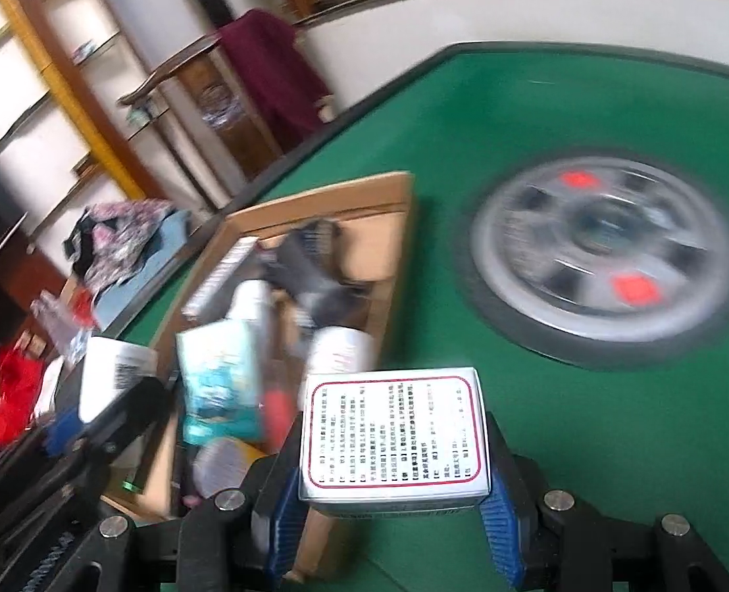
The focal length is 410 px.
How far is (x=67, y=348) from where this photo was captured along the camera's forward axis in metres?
1.302

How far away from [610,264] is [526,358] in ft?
0.286

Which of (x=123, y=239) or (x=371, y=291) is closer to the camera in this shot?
(x=371, y=291)

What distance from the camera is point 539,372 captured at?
19.9 cm

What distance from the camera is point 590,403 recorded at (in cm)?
17.4

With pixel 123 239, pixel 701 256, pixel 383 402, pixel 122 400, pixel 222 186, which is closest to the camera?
pixel 383 402

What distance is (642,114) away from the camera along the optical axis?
0.315 meters

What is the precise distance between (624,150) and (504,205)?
0.431 ft

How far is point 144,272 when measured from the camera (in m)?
1.428

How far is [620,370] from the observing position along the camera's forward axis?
17.8 centimetres

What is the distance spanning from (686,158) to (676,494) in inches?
11.08

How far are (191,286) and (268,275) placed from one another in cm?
9.5

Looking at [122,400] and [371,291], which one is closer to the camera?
[122,400]

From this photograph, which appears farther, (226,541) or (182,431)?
(182,431)

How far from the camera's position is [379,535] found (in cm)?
17.4

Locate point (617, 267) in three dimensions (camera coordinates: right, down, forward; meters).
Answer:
(0.156, -0.020, 0.218)

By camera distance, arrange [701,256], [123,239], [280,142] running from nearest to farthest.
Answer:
[701,256] → [280,142] → [123,239]

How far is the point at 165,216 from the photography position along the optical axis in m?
1.601

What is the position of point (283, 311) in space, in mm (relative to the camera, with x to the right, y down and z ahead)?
(-60, 11, 299)

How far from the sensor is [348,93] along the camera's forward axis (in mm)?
1820

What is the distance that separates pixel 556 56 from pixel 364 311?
1.727ft

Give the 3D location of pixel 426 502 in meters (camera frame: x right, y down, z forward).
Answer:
(0.013, 0.046, 0.081)

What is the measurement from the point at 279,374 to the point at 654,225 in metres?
0.268
